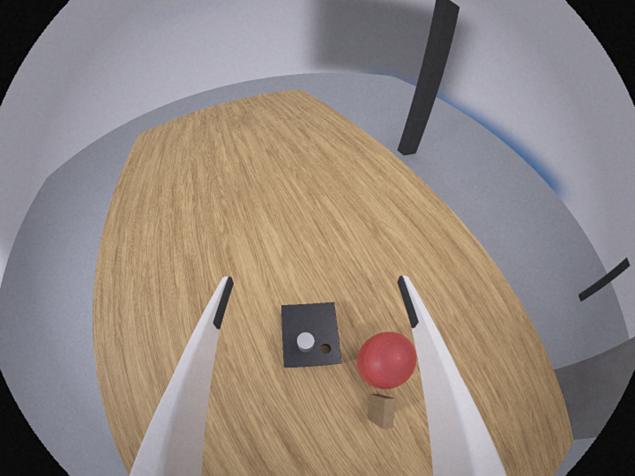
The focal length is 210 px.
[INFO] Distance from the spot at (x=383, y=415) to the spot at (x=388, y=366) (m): 0.053 meters
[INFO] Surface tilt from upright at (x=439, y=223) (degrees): 90 deg
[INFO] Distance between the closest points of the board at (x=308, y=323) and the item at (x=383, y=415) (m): 0.055 meters
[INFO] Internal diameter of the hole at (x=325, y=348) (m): 0.012 meters
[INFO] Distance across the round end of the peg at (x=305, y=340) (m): 0.016 meters
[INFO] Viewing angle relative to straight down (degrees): 35 deg
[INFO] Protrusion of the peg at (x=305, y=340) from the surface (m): 0.043 meters
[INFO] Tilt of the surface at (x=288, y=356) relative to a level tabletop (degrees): 0 deg
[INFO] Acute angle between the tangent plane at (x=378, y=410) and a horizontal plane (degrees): 90 deg
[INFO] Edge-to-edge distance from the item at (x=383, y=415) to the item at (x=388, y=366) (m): 0.008 meters
